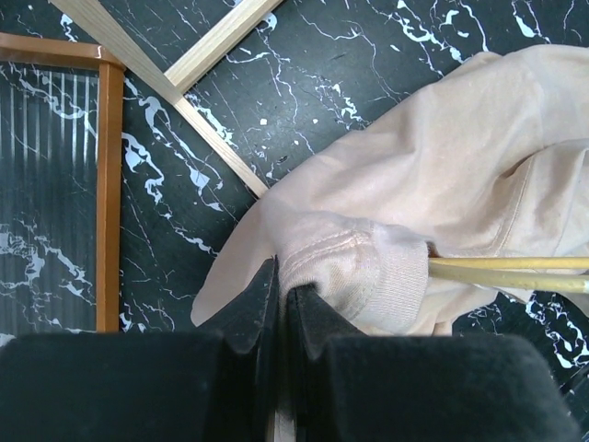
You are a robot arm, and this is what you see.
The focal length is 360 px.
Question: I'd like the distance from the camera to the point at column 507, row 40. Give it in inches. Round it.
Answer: roughly 14 inches

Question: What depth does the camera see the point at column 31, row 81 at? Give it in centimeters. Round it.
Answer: roughly 31 centimeters

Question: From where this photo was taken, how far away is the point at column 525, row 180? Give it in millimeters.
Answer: roughly 293 millimeters

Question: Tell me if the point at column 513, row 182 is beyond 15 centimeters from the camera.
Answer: yes

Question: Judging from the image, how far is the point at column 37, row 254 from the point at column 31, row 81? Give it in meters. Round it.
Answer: roughly 0.15 meters

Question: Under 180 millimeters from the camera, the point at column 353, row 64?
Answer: no

